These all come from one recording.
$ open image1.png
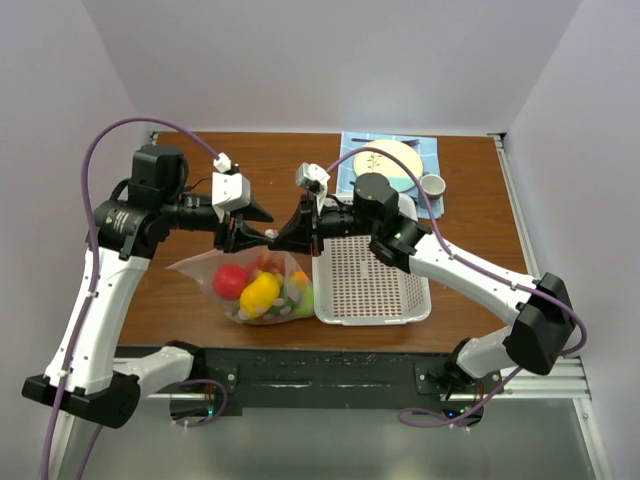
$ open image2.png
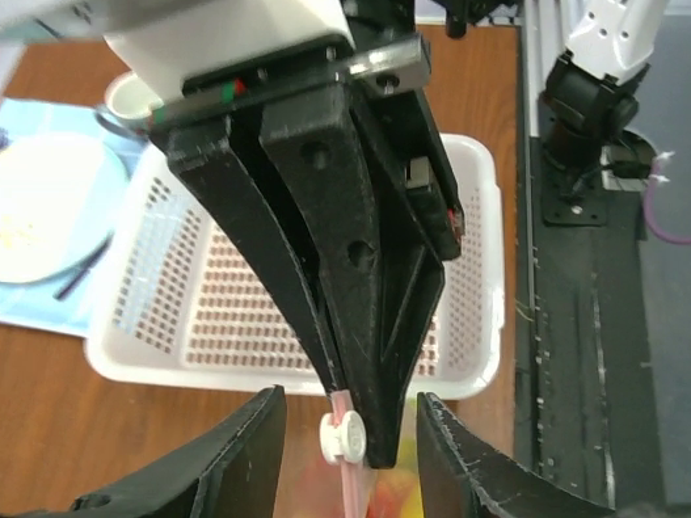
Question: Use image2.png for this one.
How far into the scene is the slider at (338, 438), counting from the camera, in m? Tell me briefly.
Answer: Maybe 0.153 m.

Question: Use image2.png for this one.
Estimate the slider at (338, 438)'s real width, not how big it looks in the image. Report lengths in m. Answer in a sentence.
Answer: That'd be about 0.014 m.

